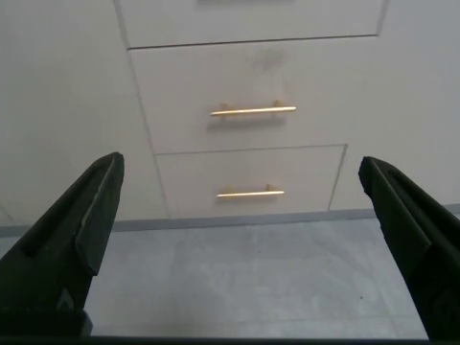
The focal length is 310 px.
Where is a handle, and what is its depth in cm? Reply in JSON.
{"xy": [270, 191], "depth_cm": 76.7}
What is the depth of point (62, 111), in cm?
56.8
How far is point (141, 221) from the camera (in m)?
0.85
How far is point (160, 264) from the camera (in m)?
0.76
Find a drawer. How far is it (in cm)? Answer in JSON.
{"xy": [297, 171], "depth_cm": 70.8}
